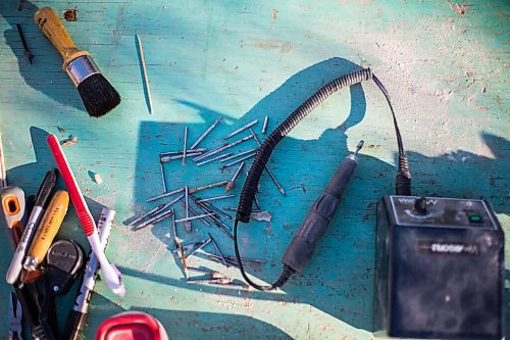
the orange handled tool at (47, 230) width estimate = 2.1 cm
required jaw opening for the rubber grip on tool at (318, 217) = 2.5 cm
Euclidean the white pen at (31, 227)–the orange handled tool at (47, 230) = 1.9 cm
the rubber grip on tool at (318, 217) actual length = 13.5 cm
